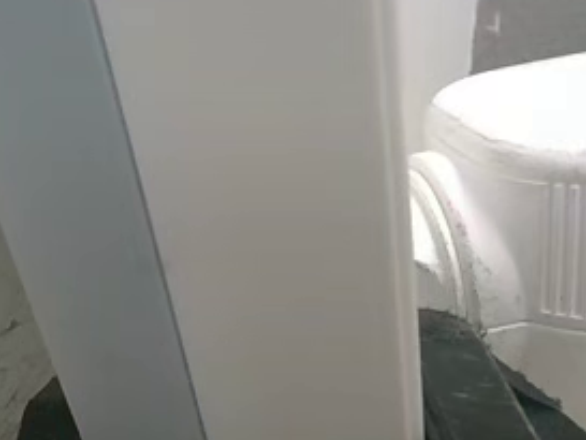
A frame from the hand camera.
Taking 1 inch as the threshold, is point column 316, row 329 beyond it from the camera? yes
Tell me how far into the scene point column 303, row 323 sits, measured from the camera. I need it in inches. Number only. 2.4
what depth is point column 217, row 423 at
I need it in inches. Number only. 2.5
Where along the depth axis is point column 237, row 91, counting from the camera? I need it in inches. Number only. 2.2
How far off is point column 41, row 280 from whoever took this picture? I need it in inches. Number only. 2.4
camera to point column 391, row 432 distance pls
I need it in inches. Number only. 2.6
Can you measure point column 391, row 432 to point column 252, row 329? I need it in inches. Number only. 0.6
